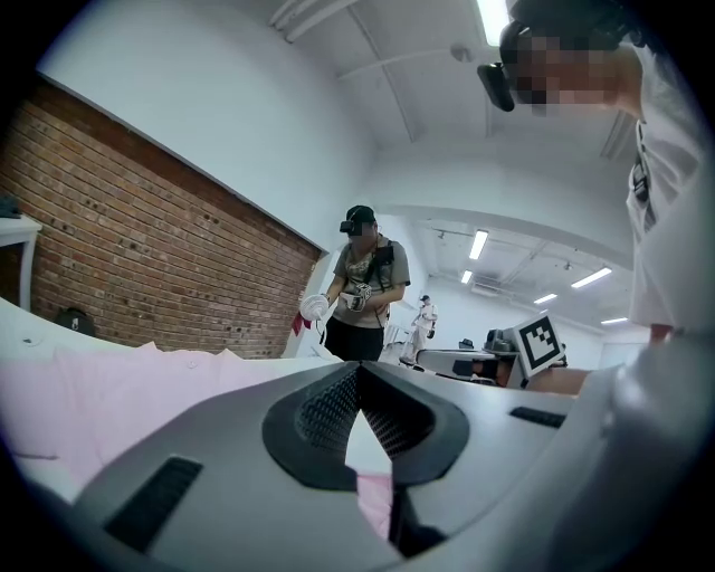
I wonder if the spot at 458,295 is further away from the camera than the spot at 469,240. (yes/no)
yes
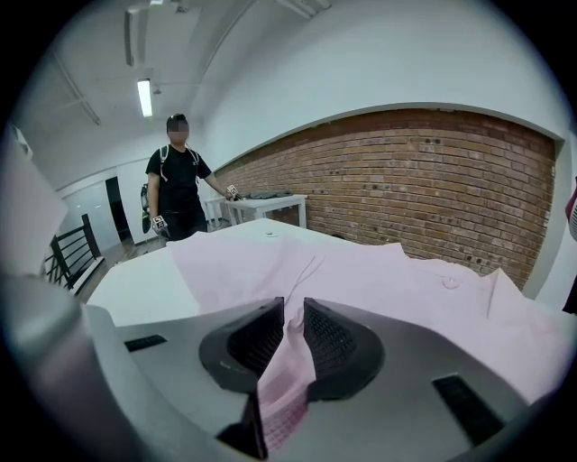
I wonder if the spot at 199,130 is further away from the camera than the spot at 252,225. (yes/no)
yes
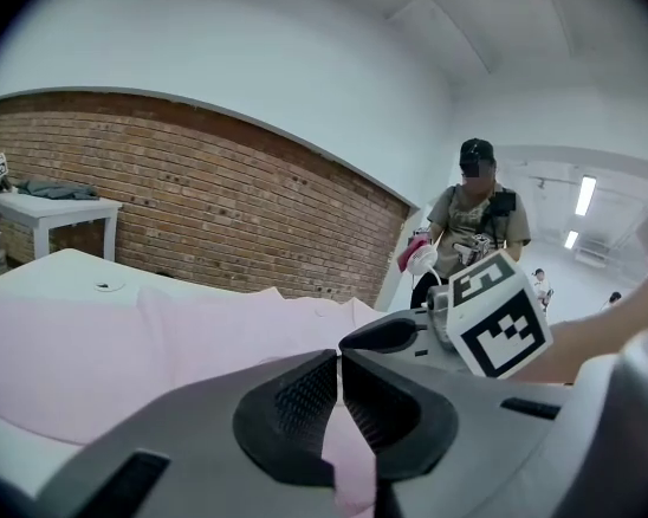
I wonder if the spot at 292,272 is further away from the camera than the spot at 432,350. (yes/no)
yes
